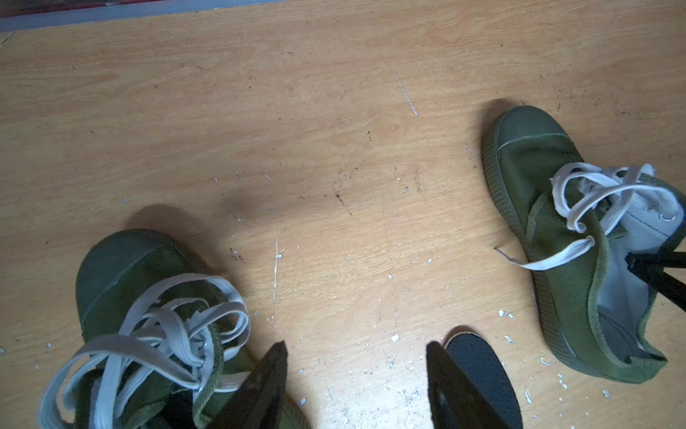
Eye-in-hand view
What distance is the green shoe at (630, 228) from the camera at, in centimetres? Digits only.
Answer:
21.7
Does reaching the green shoe at (630, 228) mean moving the hand left or right?
Answer:
right
